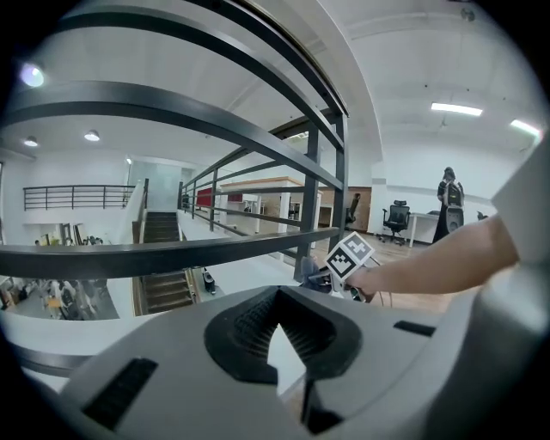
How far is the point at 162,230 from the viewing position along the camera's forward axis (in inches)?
150.57

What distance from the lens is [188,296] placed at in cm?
287.6

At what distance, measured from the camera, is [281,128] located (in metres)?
0.729

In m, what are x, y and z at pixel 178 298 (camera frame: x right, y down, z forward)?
(-2.645, 2.049, 2.669)

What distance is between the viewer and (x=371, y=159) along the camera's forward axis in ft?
10.801

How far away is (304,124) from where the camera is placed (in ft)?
2.073

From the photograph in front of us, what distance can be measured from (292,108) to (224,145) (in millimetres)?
3982

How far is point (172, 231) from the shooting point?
4.045m

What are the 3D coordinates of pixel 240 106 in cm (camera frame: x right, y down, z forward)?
(-114.5, -355.7, 312.2)

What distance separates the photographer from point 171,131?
12.667ft

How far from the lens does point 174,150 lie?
4.308 metres

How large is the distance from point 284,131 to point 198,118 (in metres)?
0.742

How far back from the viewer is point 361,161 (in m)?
3.548

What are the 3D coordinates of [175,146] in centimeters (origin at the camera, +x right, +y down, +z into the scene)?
(-437.4, -325.1, 427.8)
